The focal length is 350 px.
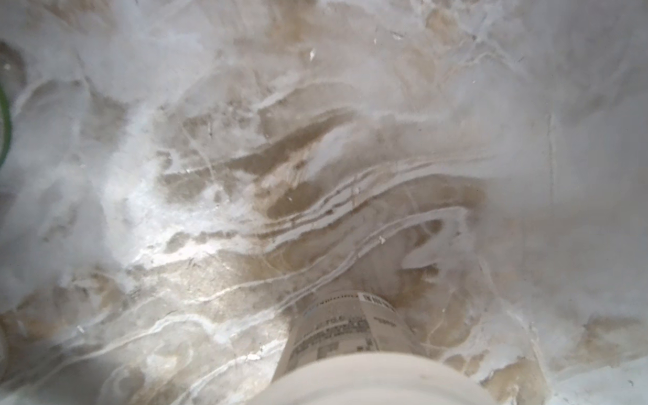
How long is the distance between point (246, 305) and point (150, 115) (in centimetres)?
6.7

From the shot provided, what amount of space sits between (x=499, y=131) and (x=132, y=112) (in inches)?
4.79

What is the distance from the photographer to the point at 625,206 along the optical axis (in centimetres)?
12.5

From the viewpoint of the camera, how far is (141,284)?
5.17 inches

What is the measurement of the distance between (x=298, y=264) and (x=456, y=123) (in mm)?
73

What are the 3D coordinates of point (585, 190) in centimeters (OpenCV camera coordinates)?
(9.9, -0.4, 12.4)

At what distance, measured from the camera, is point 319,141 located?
12.3 centimetres

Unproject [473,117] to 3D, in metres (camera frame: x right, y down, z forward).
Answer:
(0.052, -0.027, 0.121)

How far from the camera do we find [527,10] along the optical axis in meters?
0.116

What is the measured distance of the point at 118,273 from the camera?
131 mm

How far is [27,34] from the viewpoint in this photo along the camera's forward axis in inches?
4.72

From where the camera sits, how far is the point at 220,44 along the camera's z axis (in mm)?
119

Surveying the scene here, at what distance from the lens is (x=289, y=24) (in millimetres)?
118

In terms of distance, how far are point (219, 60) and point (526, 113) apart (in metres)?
0.104

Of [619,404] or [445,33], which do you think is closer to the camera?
[445,33]

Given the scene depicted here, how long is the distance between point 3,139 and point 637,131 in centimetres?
21.1

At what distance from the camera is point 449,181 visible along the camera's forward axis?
0.409ft

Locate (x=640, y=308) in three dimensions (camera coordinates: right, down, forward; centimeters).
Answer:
(13.3, 4.1, 13.1)

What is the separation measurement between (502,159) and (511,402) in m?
0.099
